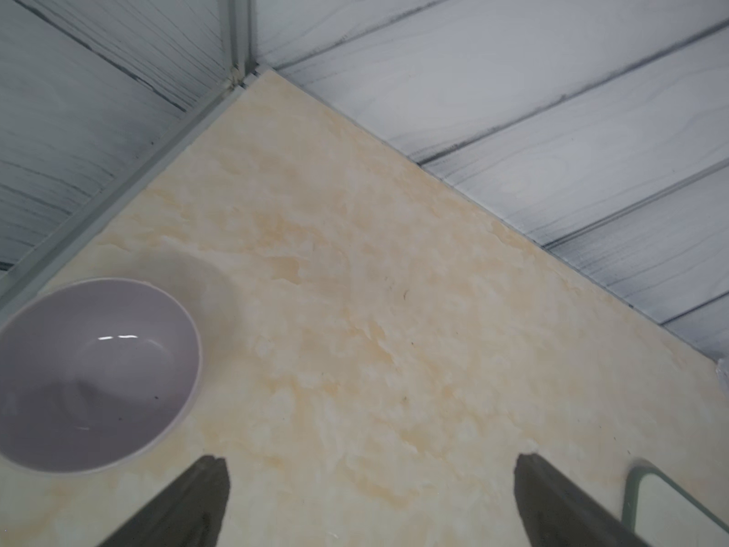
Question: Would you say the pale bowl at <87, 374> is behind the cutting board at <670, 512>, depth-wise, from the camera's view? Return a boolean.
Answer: False

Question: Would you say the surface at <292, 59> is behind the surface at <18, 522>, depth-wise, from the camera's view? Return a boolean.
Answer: True

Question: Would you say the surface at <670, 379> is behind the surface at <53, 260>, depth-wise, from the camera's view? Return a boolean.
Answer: True

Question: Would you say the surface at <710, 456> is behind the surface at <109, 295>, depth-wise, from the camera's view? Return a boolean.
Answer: True

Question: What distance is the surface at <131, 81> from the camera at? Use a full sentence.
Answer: The image puts the surface at <131, 81> at a depth of 0.297 m.

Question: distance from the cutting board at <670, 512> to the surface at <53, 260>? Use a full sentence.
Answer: The cutting board at <670, 512> and the surface at <53, 260> are 0.710 m apart.

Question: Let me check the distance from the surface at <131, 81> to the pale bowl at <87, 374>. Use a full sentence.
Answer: Going straight from the surface at <131, 81> to the pale bowl at <87, 374> covers 0.262 m.

